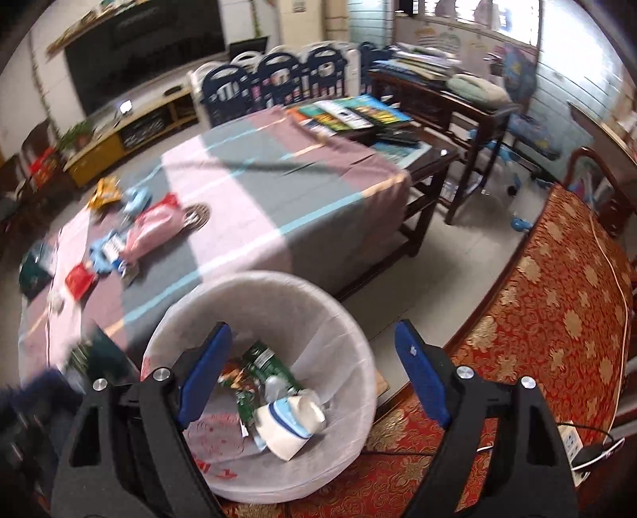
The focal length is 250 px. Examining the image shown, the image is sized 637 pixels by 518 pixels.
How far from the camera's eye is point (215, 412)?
0.984 feet

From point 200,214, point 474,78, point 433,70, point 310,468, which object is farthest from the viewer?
point 433,70

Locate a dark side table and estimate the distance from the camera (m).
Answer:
[438,104], 0.658 m

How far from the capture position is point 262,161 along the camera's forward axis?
469 millimetres

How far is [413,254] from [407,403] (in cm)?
65.7

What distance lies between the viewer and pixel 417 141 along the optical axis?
0.501 meters

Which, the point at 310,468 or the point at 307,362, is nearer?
the point at 310,468

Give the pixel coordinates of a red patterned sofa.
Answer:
[557, 319]

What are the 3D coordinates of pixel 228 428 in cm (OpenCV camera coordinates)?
(-13.1, 25.5, 28.5)

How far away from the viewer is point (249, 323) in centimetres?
36.0

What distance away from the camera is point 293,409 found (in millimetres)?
284

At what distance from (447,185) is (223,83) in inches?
56.30

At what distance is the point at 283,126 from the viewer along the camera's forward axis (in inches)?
23.01

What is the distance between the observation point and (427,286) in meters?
0.790

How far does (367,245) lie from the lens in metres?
0.465

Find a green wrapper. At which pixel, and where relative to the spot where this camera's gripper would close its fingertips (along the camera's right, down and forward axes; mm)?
(267, 363), offset (-80, 134, 241)

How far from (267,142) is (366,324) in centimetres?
58.4

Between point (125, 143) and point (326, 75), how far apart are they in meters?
1.873

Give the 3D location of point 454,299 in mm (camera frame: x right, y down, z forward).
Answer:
(486, 141, 753)
